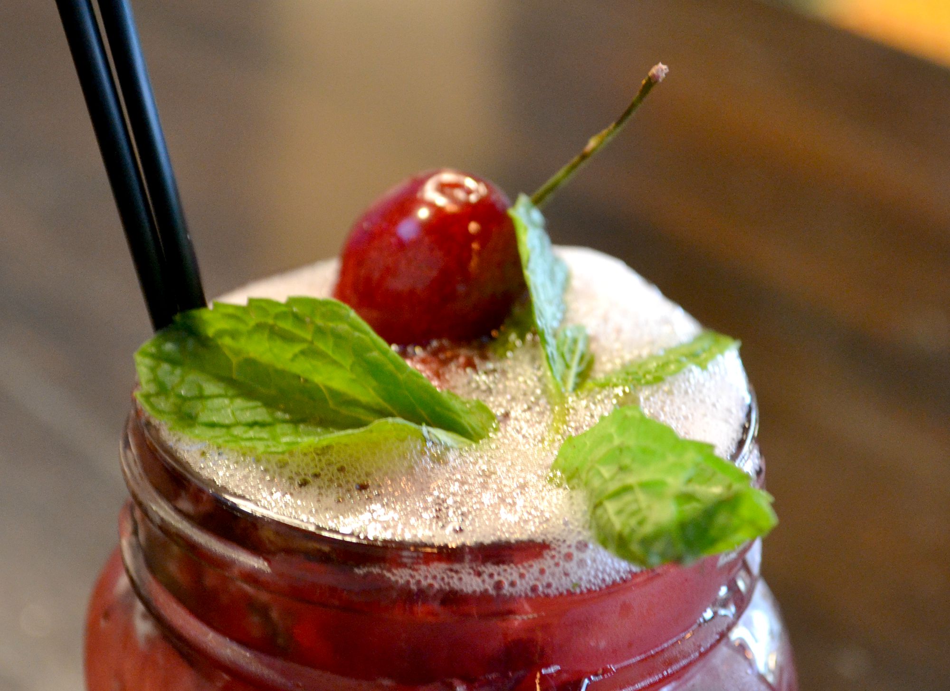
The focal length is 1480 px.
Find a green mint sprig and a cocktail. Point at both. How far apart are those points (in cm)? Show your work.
Green mint sprig: pixel (294, 379), depth ~ 16.1 cm
Cocktail: pixel (441, 474), depth ~ 15.4 cm
Offset across the image ~ 1.9 cm
Depth offset = 16.1 - 15.4 = 0.7 cm
Total distance = sqrt(offset across the image**2 + depth offset**2) = sqrt(1.9**2 + 0.7**2) = 2.0 cm
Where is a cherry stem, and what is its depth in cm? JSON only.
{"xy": [599, 138], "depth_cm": 17.3}
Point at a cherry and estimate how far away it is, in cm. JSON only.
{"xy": [447, 251], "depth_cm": 17.6}
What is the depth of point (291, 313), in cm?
16.2
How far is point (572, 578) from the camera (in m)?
0.15
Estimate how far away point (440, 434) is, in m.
0.15
